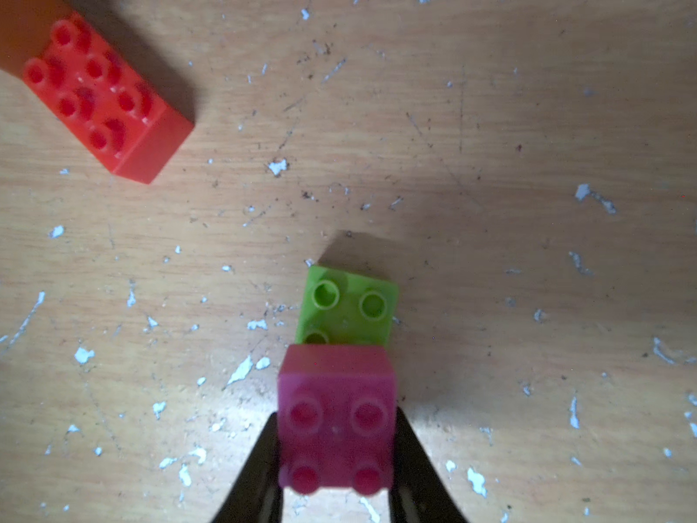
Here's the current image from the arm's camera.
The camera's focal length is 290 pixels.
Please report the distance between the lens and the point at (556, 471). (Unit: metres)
0.123
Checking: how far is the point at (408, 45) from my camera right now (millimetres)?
117
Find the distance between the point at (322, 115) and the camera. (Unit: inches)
4.6
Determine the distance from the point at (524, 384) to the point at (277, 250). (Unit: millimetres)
110
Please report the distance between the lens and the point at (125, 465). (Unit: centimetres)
12.4
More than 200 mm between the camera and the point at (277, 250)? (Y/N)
N
